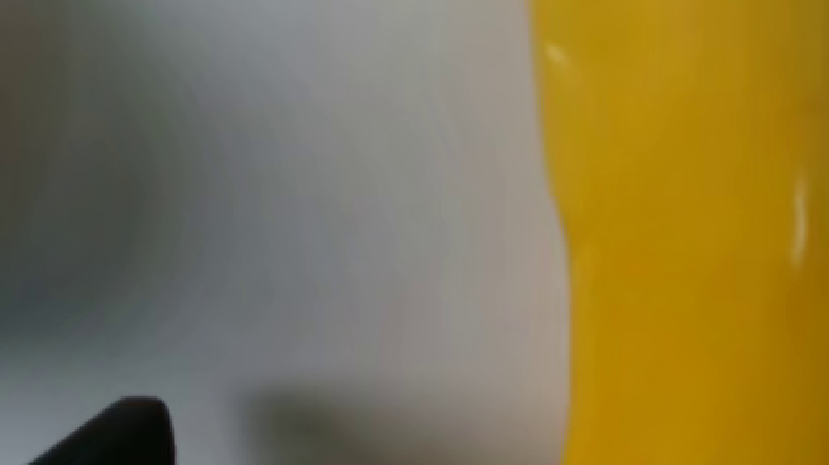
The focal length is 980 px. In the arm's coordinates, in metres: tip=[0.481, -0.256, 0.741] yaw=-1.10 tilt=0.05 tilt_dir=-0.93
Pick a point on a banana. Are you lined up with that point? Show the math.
Banana: at (705, 172)
Spot straight below the gripper: (558, 423)
Offset right in the image ≈ 0.015 m
Offset up in the image ≈ 0.034 m
Image right, in the arm's axes = (cos(yaw), sin(yaw)) = (cos(-1.10), sin(-1.10)) = (0.454, -0.891)
Image up, in the arm's axes = (-sin(yaw), cos(yaw)) = (0.891, 0.454)
Move = offset right * image right + offset up * image up = 0.015 * (0.454, -0.891) + 0.034 * (0.891, 0.454) = (0.037, 0.002) m
Target = tip + move = (0.481, -0.256) + (0.037, 0.002) = (0.518, -0.254) m
Distance to move = sqrt(0.037^2 + 0.002^2) = 0.037 m
Lined up (within 0.02 m)? 0.037 >= 0.02, so no
